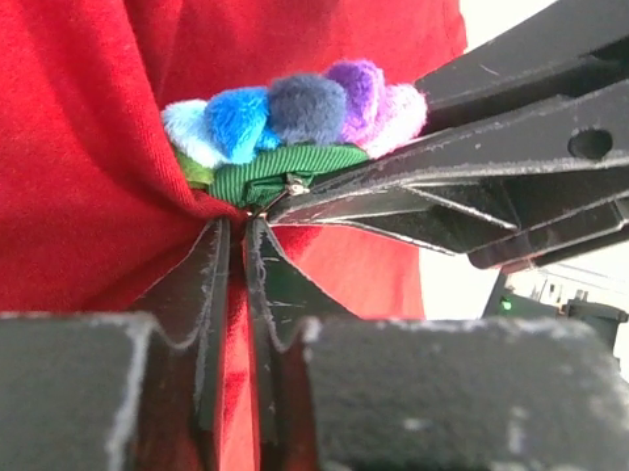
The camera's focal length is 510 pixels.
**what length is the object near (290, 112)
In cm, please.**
It comes to about 6.4 centimetres.

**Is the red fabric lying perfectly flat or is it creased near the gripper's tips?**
The red fabric is creased and bunched up near the gripper's tips.

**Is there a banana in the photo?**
No, there is no banana in view.

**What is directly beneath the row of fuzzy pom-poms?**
A ribbed green ribbon is directly beneath the fuzzy pom-poms.

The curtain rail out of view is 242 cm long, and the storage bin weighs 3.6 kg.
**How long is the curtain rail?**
242 cm

